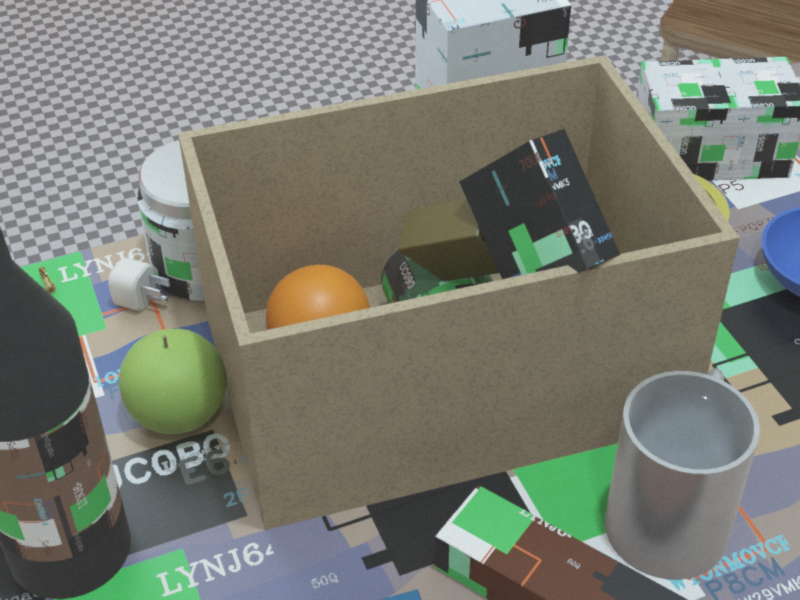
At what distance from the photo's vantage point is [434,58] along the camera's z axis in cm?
95.9

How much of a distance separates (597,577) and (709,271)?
19.3 cm

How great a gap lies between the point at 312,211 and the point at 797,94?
40.8 centimetres

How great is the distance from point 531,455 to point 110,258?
0.374 m

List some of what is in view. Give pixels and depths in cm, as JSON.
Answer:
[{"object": "box", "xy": [447, 241], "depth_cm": 81.1}, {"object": "charger", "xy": [135, 284], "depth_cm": 93.9}]

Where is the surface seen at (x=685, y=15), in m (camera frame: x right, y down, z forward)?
(0.469, -0.467, 2.117)

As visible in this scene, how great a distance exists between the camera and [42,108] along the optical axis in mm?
2726

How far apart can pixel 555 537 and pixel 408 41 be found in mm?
2246

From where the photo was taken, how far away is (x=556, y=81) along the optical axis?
0.891m

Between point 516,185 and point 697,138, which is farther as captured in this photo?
point 697,138

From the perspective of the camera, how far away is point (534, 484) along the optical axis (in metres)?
0.843

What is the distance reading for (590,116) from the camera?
3.024 ft

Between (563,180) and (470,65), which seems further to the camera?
(470,65)

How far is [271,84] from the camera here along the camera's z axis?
278.1 centimetres

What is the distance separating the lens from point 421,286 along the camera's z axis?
34.46 inches

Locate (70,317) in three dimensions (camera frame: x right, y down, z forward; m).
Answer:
(-0.176, 0.009, 0.688)

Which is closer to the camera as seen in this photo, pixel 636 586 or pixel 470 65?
pixel 636 586

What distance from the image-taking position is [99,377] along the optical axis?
914 millimetres
